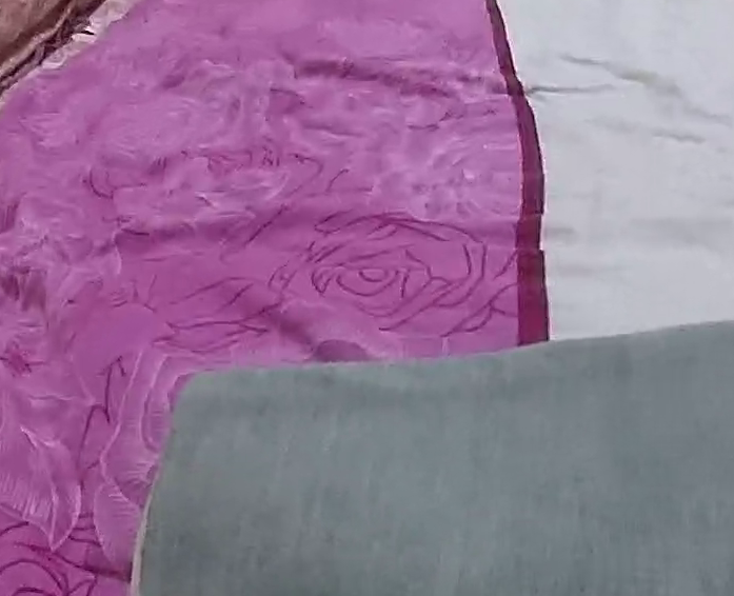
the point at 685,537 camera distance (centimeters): 12
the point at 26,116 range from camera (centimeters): 43
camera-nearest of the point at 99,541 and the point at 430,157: point at 99,541
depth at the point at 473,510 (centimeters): 13
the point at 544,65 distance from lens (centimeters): 36
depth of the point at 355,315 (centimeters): 19
